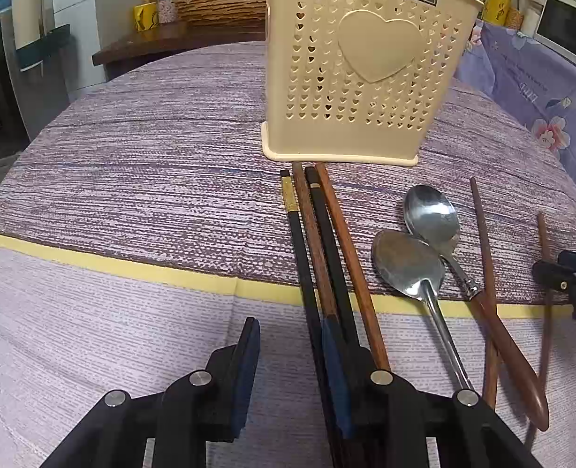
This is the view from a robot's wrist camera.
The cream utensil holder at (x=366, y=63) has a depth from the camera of 153 mm.
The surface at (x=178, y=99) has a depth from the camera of 279 mm.
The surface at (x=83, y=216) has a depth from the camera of 165 mm.
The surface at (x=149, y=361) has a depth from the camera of 112 mm.
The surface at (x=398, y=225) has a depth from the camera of 179 mm.
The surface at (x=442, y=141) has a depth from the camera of 264 mm.
